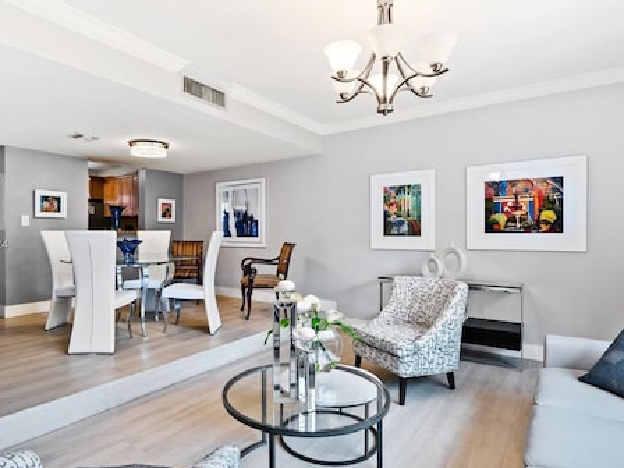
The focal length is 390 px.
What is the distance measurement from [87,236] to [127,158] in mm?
2602

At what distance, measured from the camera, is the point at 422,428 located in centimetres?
248

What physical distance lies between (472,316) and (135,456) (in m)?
3.36

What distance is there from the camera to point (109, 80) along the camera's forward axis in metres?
2.61

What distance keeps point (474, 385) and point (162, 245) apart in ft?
13.3

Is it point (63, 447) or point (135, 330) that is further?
point (135, 330)

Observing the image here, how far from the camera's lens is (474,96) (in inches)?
161

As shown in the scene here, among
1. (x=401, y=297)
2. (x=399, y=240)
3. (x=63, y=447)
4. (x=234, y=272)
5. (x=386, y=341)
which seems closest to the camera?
(x=63, y=447)

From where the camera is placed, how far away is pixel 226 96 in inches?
141

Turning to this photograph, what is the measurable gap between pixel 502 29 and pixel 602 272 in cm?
227

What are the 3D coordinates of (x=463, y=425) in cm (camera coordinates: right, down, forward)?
(94, 121, 253)

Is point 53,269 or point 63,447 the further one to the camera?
point 53,269

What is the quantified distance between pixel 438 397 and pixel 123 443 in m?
2.18

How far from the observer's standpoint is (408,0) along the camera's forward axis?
2465 mm

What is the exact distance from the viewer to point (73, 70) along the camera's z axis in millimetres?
2421

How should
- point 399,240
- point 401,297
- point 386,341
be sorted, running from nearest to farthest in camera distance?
point 386,341 → point 401,297 → point 399,240

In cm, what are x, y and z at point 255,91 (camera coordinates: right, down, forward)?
(-56, -137, 380)

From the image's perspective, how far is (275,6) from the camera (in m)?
2.40

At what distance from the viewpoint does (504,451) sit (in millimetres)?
2228

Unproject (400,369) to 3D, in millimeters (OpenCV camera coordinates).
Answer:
(607, 956, 2784)

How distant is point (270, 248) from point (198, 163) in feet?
5.48

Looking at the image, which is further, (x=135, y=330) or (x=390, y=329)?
(x=135, y=330)

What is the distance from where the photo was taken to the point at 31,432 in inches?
83.5
